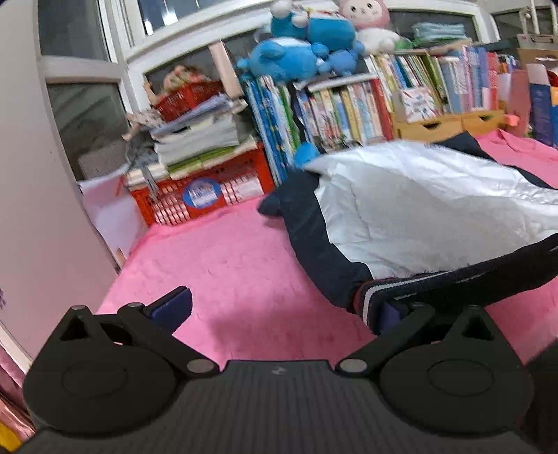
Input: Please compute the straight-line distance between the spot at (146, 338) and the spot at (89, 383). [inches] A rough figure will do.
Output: 1 inch.
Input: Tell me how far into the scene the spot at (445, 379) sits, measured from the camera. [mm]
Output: 46 millimeters.
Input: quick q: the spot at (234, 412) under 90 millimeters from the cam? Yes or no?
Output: Yes.
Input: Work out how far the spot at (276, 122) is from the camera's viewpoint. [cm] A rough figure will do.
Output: 60 centimeters.
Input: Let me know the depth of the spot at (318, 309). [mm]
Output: 266 millimeters.
